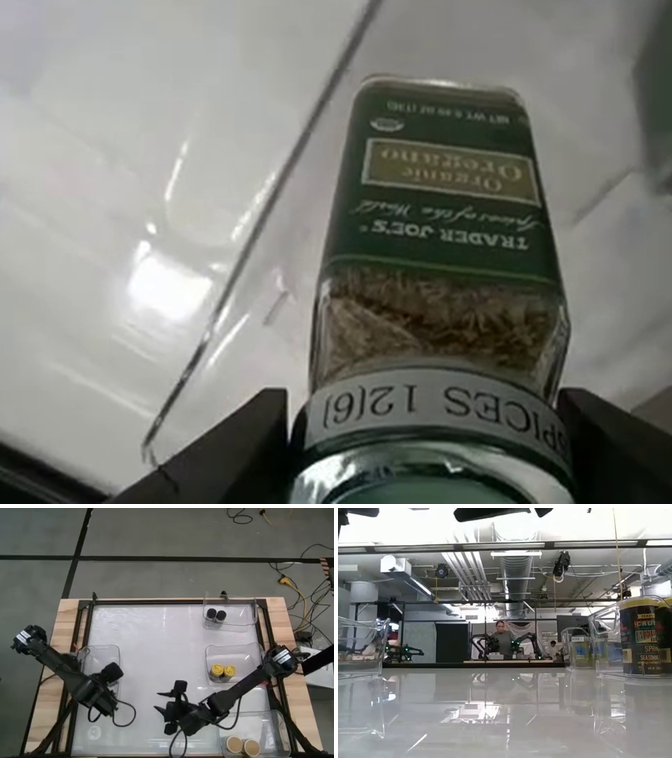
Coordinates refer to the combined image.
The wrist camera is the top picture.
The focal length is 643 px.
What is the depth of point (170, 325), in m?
0.334
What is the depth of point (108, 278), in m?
0.323
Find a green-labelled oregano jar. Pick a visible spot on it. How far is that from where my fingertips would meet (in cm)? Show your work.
Where the fingertips would meet: pixel (426, 416), depth ≈ 11.0 cm
Green-labelled oregano jar: pixel (433, 257), depth ≈ 10.2 cm
Forward = object depth − fingertip depth = 10.2 − 11.0 = -0.8 cm
Right of the fingertips ≈ 0.0 cm
Down from the fingertips ≈ -2.7 cm
Distance = √(forward² + right² + down²) = √((-0.8)² + 0.0² + (-2.7)²) = 2.8 cm
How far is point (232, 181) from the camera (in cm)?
26.4
